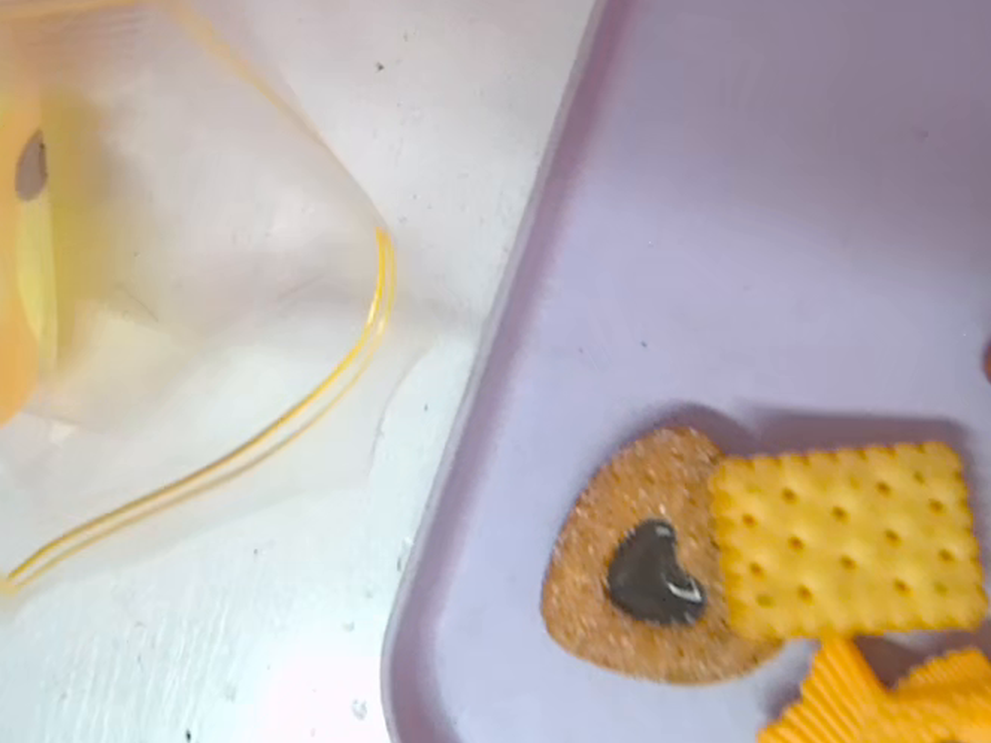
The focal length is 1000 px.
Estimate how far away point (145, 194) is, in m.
0.287
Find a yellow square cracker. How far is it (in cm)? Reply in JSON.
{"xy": [836, 527], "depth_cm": 20.4}
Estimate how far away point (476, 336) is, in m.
0.248
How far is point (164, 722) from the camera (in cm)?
27.1
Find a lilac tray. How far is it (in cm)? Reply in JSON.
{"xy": [926, 55], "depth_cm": 21.5}
